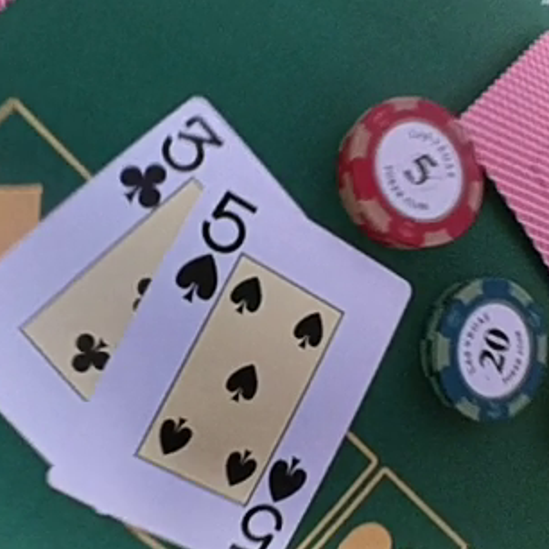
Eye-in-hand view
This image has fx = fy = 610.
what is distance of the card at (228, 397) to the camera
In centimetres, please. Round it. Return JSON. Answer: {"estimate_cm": 15}
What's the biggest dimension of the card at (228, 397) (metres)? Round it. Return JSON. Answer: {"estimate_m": 0.09}
